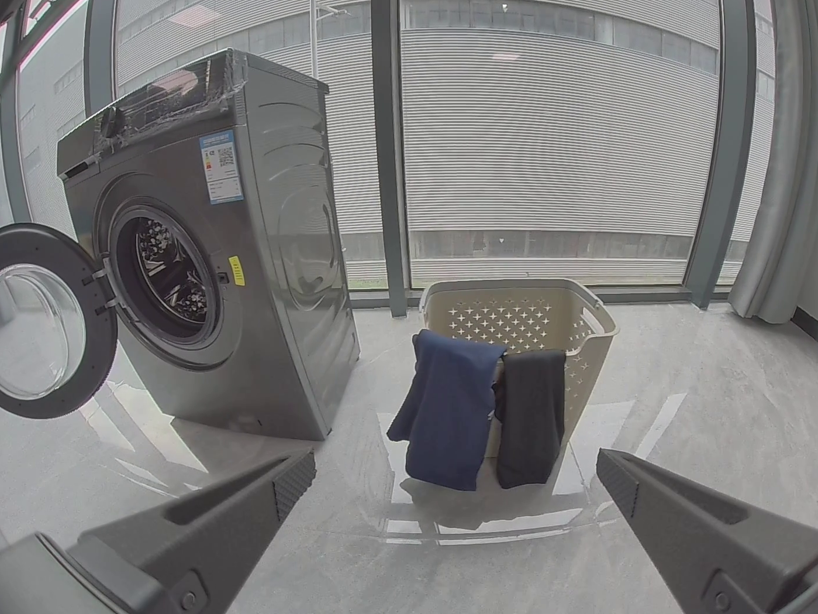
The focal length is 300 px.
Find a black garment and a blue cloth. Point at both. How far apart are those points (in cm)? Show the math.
Black garment: pixel (531, 388), depth: about 50.9 cm
Blue cloth: pixel (441, 419), depth: about 51.6 cm
Difference across the image: about 16.7 cm
Depth difference = 51.6 - 50.9 = 0.7 cm
Straight-line distance = sqrt(difference across the image^2 + depth difference^2) = sqrt(16.7^2 + 0.7^2) = 16.7 cm
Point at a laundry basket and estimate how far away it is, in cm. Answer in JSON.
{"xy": [523, 314], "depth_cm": 76.0}
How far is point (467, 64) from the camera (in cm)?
95.7
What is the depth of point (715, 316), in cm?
120.1
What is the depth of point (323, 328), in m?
0.71
